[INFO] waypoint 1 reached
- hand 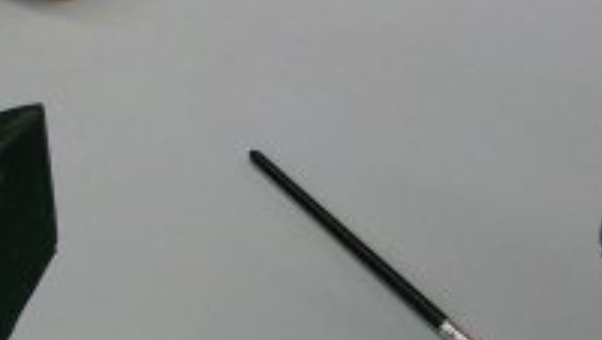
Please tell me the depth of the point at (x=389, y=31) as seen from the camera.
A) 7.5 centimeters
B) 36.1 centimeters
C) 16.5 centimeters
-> B)
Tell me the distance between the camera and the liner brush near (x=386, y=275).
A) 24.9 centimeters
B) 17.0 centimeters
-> A)
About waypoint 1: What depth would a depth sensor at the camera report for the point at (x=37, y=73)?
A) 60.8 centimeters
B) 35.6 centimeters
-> B)
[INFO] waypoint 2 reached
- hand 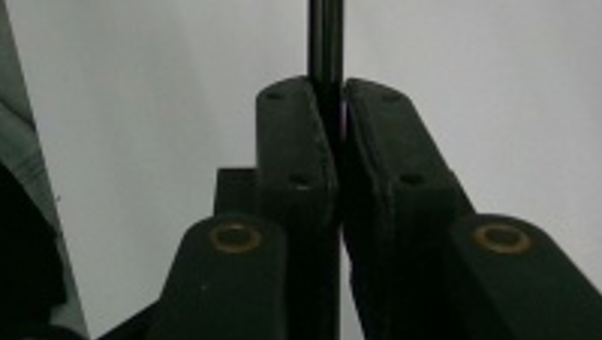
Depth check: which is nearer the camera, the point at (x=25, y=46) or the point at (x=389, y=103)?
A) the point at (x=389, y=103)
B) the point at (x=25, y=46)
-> A)
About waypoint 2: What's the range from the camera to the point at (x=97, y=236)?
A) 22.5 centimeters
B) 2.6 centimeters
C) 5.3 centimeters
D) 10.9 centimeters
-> A)
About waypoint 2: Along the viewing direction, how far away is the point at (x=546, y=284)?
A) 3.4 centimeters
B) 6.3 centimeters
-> B)
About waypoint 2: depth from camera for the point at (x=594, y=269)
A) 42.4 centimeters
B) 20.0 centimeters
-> B)
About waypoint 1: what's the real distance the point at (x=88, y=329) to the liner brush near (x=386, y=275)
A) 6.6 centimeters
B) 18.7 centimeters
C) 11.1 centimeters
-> C)
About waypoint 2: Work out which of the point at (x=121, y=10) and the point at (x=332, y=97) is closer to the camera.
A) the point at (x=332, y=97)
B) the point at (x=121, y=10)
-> A)
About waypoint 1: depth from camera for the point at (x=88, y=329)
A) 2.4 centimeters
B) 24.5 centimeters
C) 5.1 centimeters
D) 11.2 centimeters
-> B)
